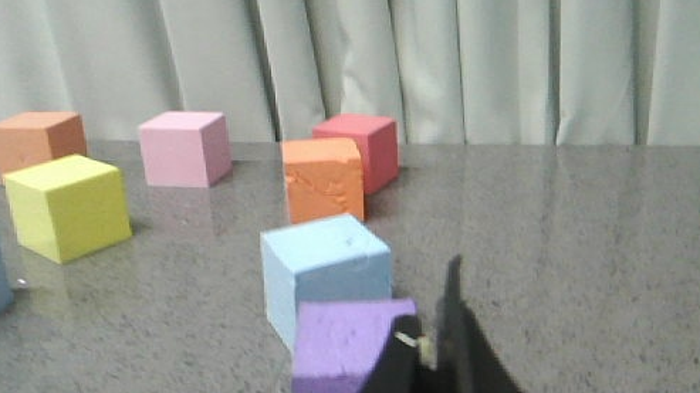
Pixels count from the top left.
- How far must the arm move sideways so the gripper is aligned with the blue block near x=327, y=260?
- 59 millimeters to the left
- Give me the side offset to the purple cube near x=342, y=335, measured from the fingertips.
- 41 millimeters to the left
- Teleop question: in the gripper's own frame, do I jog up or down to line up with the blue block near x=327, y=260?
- down
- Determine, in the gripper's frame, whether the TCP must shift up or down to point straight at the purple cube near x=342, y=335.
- down
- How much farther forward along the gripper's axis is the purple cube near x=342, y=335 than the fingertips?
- 182 millimeters
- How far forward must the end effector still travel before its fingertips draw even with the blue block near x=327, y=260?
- 258 millimeters
